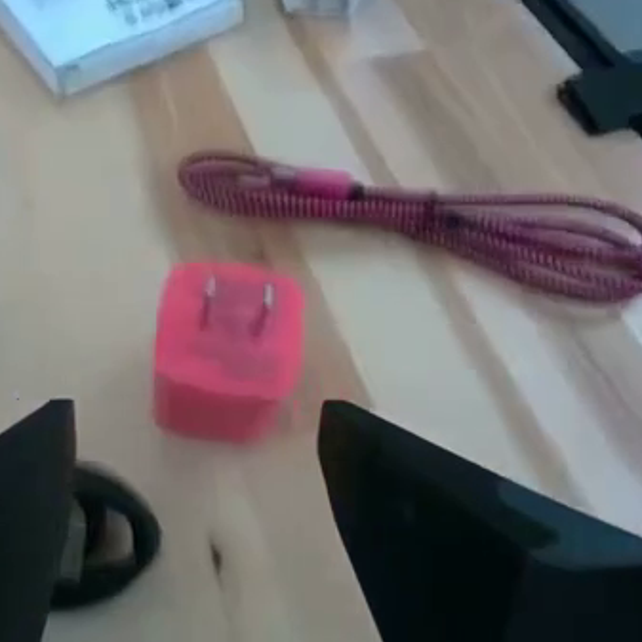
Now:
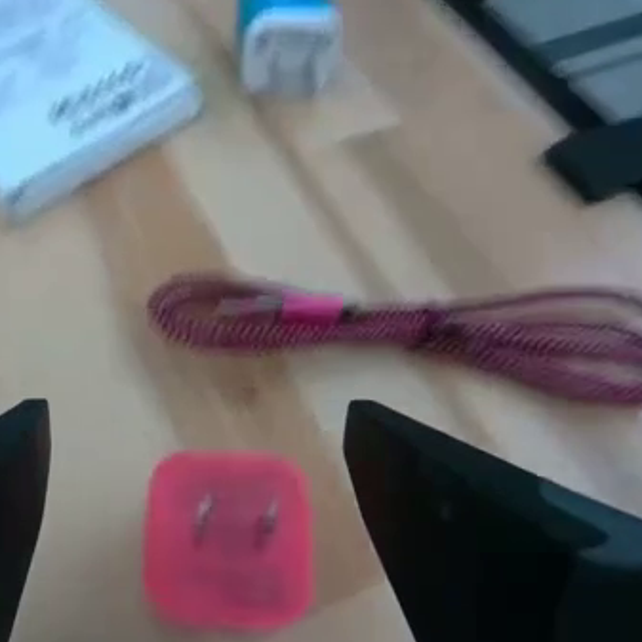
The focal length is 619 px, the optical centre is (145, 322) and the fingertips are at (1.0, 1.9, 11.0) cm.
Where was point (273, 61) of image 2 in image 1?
out of view
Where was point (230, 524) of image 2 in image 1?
[232, 315]
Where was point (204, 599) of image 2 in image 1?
[208, 370]
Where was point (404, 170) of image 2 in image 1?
[426, 87]
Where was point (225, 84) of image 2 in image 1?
out of view
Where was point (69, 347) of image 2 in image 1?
[102, 203]
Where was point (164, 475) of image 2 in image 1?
[177, 276]
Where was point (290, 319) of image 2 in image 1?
[301, 192]
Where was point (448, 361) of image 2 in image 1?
[443, 248]
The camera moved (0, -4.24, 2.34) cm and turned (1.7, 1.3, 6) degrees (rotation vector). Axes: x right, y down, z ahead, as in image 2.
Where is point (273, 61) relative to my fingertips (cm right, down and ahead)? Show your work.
Match in image 1: out of view, so can't triangulate
Depth by eye: about 24.2 cm
Right of the camera = (x - centre x) * depth / focal length = (273 - 145) * 24.2 / 619 = 5.0 cm
Down from the camera = (y - centre y) * depth / focal length = (61 - 322) * 24.2 / 619 = -10.2 cm
Offset = (right, down, depth) - fingertips = (5.0, -10.2, 24.2) - (1.0, 1.9, 11.0) = (4.0, -12.1, 13.2) cm
Is that point where the fingertips would close? no
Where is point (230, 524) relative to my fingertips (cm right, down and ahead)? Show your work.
Match in image 1: (232, 315)
Lens distortion: small
With the camera's turn undone = (232, 315) rotated by (-1.7, -1.3, -6) degrees = (217, 325)
Parallax in y = 325 - 524 = -199 px
Pixels from centre = 325 - 322 = 3 px
Depth = (focal length * move down - pixels from centre * move ahead) / parallax = (619 * (-4.24) - 3 * 2.34) / (-199) = (-2624.56 - 7.02) / (-199) = -2631.58 / (-199) = 13.2 cm
Right of the camera = (x - centre x) * depth / focal length = (230 - 145) * 13.2 / 619 = 1.8 cm
Down from the camera = (y - centre y) * depth / focal length = (524 - 322) * 13.2 / 619 = 4.3 cm
Offset = (right, down, depth) - fingertips = (1.8, 4.3, 13.2) - (1.0, 1.9, 11.0) = (0.8, 2.4, 2.2) cm
Is that point where the fingertips would close? no
